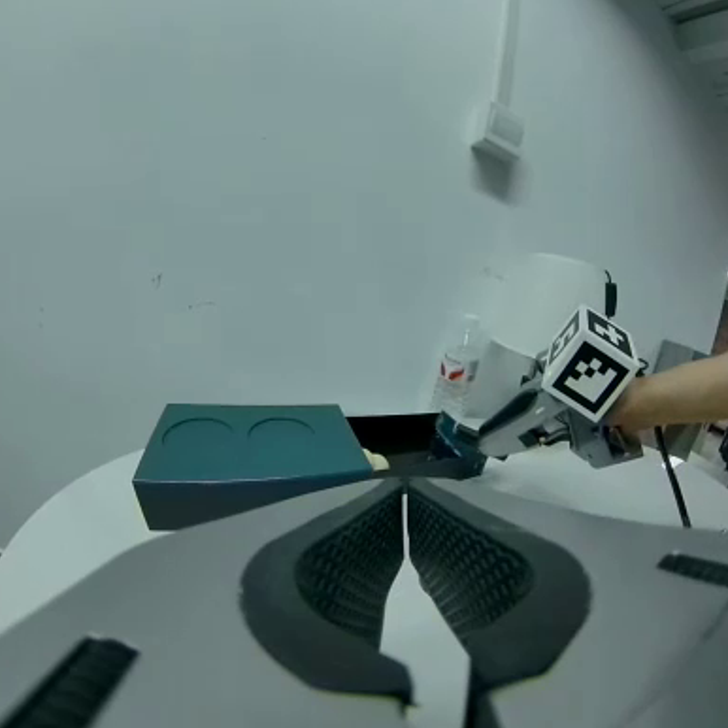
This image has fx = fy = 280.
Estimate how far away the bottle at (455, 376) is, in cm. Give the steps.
Real size ≈ 18.9 cm
Opposite edges: (444, 411), (474, 316)
Size in pixels = √((474 - 444)² + (411 - 316)²) = 100 px
Distance = focal length × real size / size in pixels = 280 × 18.9 / 100 = 52.9 cm
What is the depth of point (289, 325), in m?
0.445
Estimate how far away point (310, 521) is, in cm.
7.5
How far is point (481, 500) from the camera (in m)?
0.087
